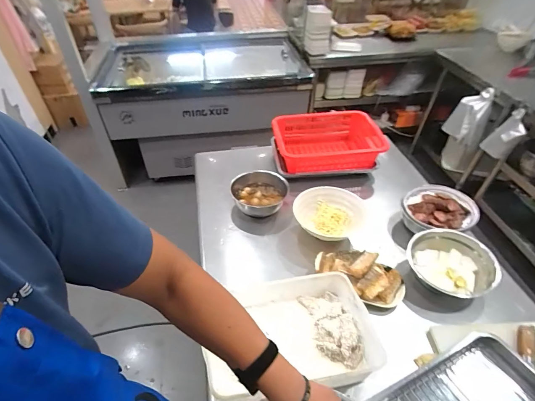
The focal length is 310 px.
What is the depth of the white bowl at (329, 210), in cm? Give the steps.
Endpoints: (292, 212), (366, 212)
Actual size ≈ 23.6 cm
Size in the image = 366 - 292 = 74 px
Distance = focal length · actual size / size in the image = 310 · 23.6 / 74 = 98.9 cm
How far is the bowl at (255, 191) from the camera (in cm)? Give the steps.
Endpoints: (230, 189), (288, 189)
Actual size ≈ 20.3 cm
Size in the image = 288 - 230 = 58 px
Distance = focal length · actual size / size in the image = 310 · 20.3 / 58 = 108.5 cm
